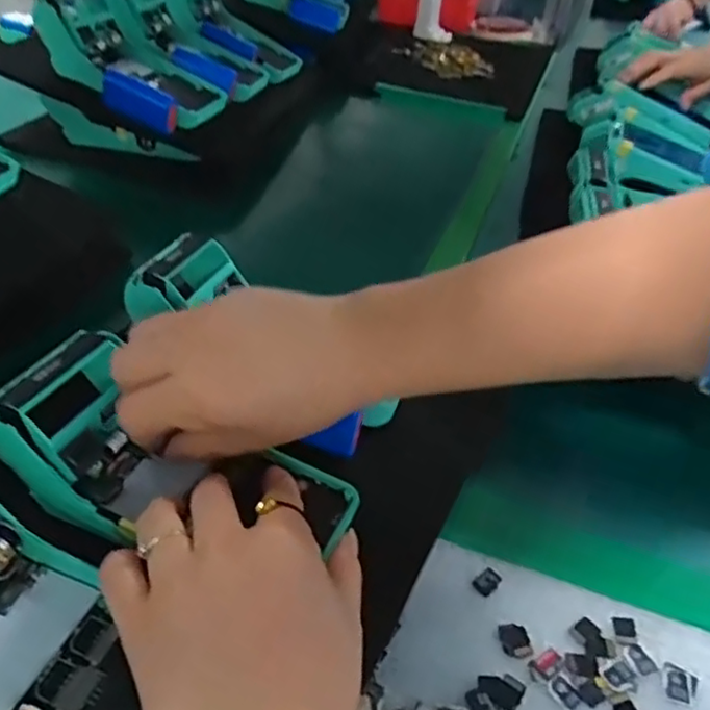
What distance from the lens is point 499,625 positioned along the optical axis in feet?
1.074

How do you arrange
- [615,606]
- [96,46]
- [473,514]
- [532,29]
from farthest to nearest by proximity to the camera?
[532,29], [96,46], [473,514], [615,606]

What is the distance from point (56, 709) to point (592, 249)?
0.278m

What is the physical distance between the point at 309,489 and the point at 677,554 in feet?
0.710

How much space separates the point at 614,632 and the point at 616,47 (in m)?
1.027

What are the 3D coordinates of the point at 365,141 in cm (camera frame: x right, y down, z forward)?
(1.6, -30.8, 95.6)

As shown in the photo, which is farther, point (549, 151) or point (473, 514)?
point (549, 151)

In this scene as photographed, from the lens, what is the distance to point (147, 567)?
0.259m

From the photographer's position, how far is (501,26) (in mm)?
1168

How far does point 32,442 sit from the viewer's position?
0.301 meters

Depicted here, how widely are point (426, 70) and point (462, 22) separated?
0.920 ft

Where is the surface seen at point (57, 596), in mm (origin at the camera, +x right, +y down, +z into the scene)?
(-128, 104, 286)

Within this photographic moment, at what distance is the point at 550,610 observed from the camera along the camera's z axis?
0.335 metres

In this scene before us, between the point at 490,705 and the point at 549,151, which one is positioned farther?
the point at 549,151

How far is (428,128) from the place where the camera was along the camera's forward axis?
903 mm

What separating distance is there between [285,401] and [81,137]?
50.2cm

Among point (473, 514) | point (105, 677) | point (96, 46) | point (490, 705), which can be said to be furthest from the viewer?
point (96, 46)

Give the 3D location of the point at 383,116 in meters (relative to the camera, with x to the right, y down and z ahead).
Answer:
(0.039, -0.327, 0.909)

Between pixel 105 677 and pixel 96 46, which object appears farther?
pixel 96 46

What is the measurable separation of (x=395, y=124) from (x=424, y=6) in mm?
301

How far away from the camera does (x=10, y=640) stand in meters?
0.271

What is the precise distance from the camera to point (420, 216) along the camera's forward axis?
1.022 metres

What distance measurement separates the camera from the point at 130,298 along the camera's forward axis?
384 mm
